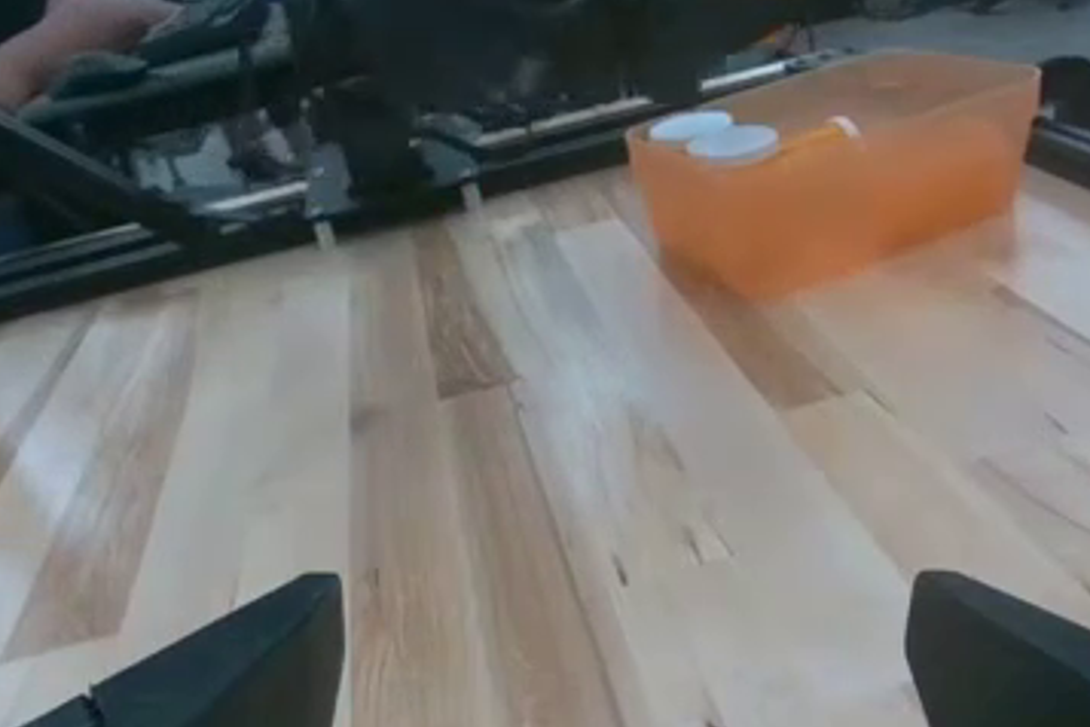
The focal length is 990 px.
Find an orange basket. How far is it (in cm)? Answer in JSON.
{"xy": [893, 160], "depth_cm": 47.9}
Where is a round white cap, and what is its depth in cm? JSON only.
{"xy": [737, 145], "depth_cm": 49.2}
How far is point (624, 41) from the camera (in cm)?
39.0
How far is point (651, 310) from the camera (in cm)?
50.5
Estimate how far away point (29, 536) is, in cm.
43.8
